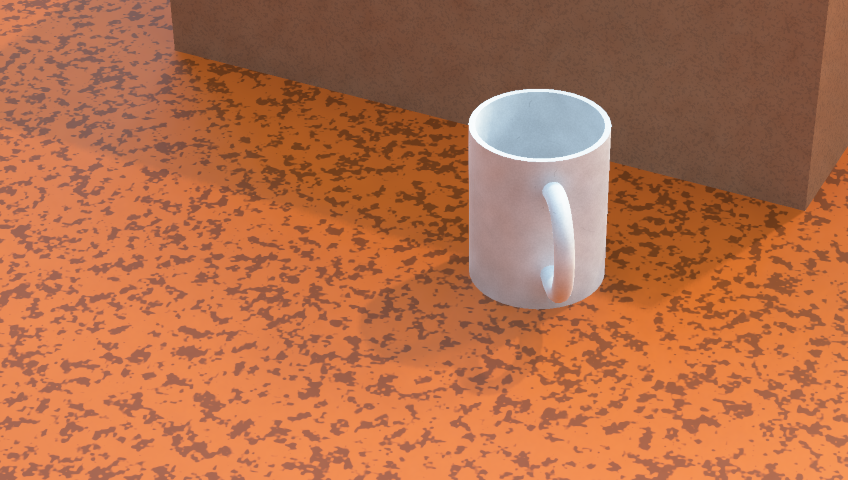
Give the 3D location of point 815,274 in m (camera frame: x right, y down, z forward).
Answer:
(0.198, 0.017, 1.005)

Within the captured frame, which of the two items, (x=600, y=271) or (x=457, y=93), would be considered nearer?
(x=600, y=271)

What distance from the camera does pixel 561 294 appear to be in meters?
0.938

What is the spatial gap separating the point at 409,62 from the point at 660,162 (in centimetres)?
15.6

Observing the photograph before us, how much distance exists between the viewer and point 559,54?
107.6 centimetres

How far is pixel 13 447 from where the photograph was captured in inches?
35.48

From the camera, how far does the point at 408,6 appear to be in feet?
3.636

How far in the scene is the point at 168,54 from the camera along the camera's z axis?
120.6 centimetres

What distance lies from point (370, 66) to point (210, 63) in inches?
4.37

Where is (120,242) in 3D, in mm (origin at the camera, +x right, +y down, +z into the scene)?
(-159, 1, 1038)

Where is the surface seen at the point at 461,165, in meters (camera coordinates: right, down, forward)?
(0.021, -0.041, 1.096)

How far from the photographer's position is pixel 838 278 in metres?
1.002

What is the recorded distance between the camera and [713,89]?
104.1cm

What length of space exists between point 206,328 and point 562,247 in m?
0.183

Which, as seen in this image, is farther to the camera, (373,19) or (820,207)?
(373,19)

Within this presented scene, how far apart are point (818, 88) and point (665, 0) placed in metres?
0.091

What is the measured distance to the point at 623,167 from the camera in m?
1.092

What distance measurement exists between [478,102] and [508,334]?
197 millimetres

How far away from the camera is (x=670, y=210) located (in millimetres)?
1056

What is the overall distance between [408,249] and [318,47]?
0.180 metres
